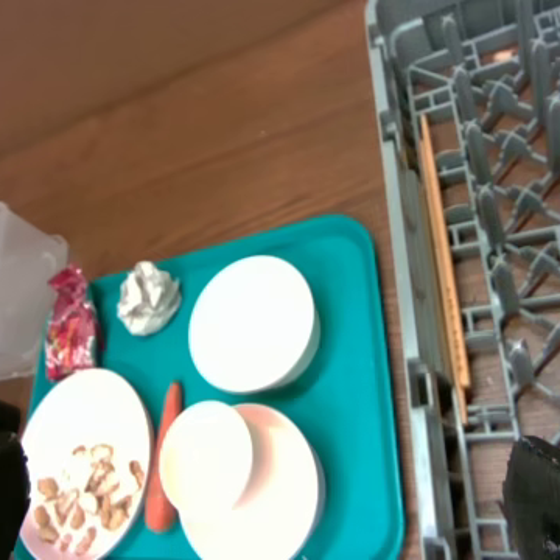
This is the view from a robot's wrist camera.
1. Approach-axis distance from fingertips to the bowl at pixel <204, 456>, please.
roughly 7.7 inches
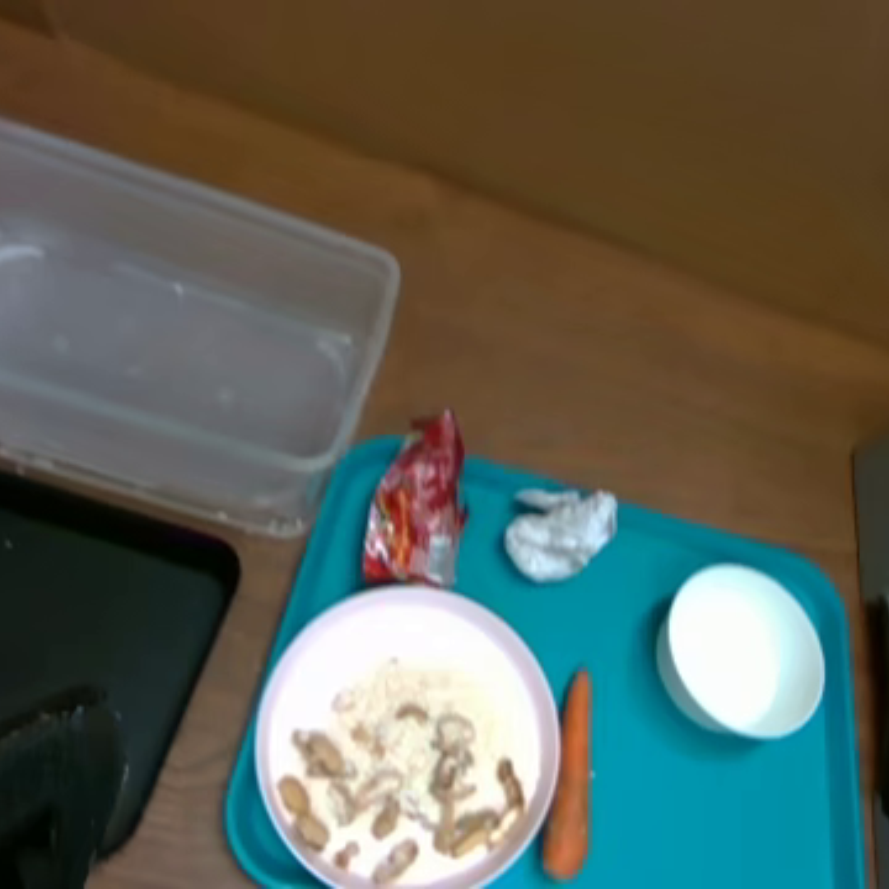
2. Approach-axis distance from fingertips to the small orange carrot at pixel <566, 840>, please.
roughly 9.9 inches
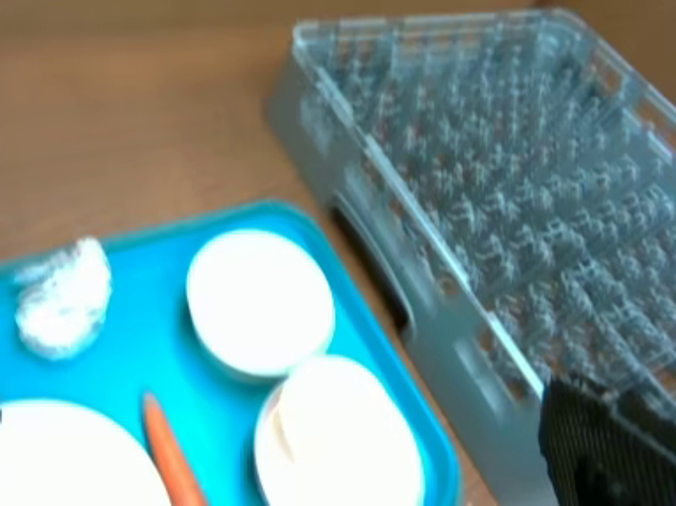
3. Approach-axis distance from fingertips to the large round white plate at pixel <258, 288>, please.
roughly 12.6 inches
